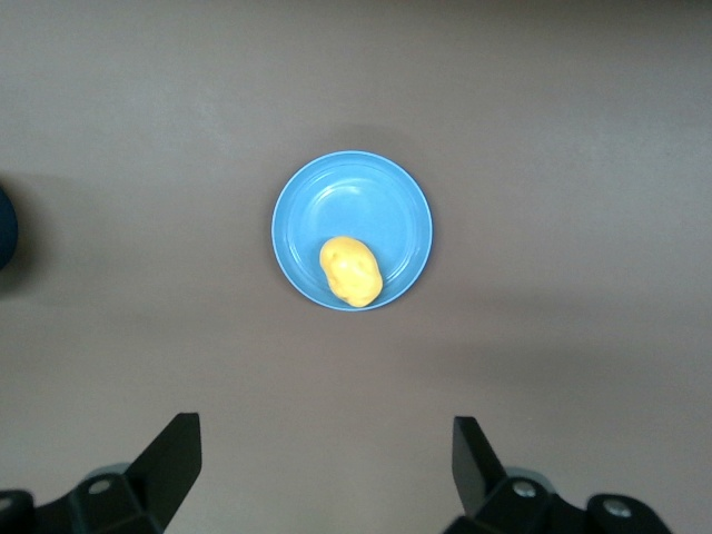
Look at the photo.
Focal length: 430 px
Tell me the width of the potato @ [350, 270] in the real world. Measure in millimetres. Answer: 65 millimetres
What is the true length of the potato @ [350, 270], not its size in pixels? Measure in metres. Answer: 0.091 metres
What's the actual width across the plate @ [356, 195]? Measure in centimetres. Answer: 20.2 centimetres
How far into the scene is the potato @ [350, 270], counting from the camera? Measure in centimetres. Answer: 52.4 centimetres
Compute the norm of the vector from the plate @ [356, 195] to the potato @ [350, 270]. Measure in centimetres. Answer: 9.8 centimetres
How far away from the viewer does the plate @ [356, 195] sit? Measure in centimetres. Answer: 54.5 centimetres
